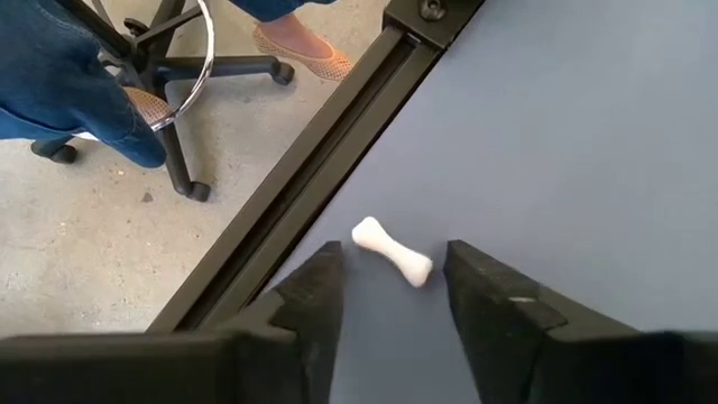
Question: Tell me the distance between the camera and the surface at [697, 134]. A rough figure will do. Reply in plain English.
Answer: From the viewpoint of this photo, the surface at [697, 134] is 109 mm away.

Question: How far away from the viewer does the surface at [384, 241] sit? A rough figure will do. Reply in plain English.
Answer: From the viewpoint of this photo, the surface at [384, 241] is 105 mm away.

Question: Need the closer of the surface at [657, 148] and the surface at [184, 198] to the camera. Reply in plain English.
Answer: Comparing the surface at [657, 148] and the surface at [184, 198], the smaller distance from the camera belongs to the surface at [657, 148].

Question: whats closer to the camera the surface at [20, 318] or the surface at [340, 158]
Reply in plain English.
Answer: Comparing how far the surface at [20, 318] and the surface at [340, 158] are from the camera, the nearer is the surface at [340, 158].

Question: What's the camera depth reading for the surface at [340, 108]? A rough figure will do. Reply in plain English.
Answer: Looking through the camera, the surface at [340, 108] is about 110 mm away.

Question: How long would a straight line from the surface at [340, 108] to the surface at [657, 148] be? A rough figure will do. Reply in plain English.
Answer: Straight-line distance, the surface at [340, 108] to the surface at [657, 148]: 96 mm.

